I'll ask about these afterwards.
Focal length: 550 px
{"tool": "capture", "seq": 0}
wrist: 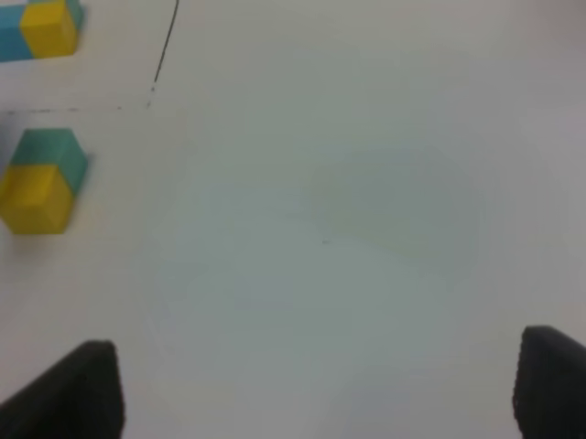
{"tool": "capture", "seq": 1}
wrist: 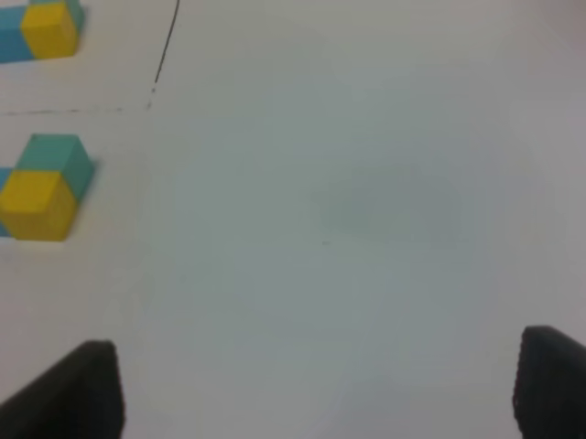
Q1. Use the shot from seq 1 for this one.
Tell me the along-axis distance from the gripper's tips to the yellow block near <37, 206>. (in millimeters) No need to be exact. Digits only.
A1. 232

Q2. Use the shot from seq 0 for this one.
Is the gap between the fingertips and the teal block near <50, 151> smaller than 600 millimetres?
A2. Yes.

